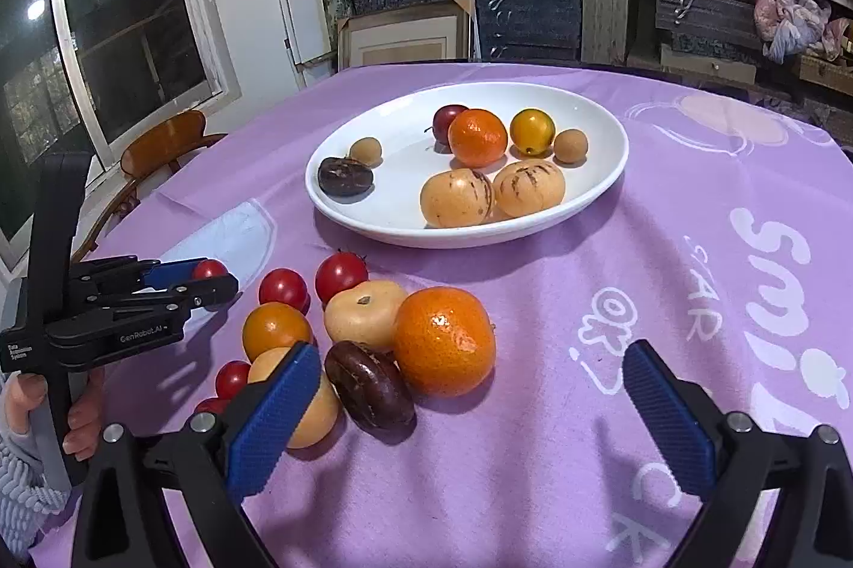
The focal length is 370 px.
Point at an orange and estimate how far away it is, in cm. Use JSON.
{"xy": [444, 343], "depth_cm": 13.7}
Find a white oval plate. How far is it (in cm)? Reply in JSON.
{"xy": [387, 213], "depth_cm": 26.0}
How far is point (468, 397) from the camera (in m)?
0.158
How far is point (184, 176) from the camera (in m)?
0.426
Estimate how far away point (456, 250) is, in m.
0.233
